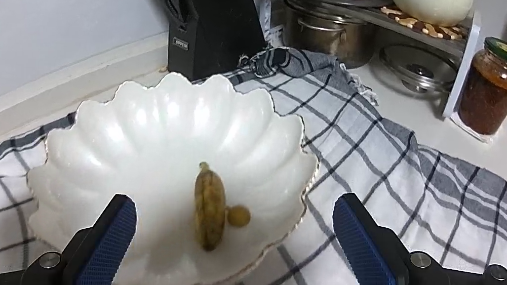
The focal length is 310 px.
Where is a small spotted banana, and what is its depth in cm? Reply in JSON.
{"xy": [209, 205], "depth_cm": 27.2}
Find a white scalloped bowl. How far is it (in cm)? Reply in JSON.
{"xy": [161, 131], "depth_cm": 38.1}
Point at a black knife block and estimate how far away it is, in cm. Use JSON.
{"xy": [215, 7], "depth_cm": 44.0}
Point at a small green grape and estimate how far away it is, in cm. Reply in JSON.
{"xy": [238, 216], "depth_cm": 28.4}
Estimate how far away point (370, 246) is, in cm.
7.8
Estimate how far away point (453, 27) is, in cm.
40.8
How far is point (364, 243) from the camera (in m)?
0.083
